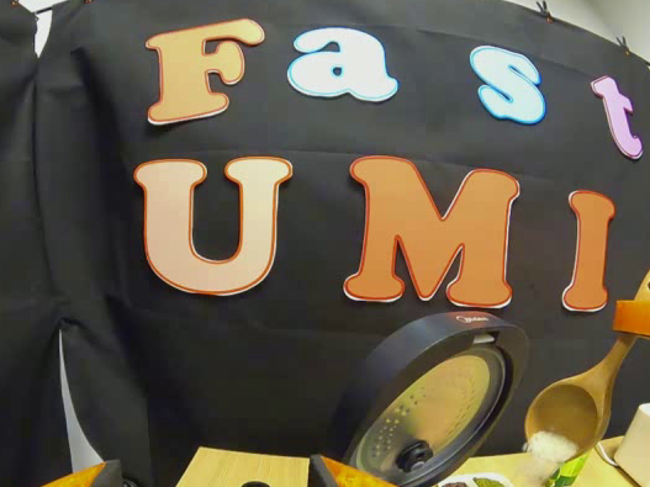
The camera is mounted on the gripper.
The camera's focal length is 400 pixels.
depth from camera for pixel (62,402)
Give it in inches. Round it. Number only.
30
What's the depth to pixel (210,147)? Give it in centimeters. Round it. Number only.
77
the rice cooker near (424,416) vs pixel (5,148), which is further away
pixel (5,148)
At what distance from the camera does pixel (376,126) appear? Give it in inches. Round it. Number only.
31
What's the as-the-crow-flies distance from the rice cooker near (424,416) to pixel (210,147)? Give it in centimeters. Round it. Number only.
68
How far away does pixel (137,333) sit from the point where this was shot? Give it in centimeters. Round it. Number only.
84
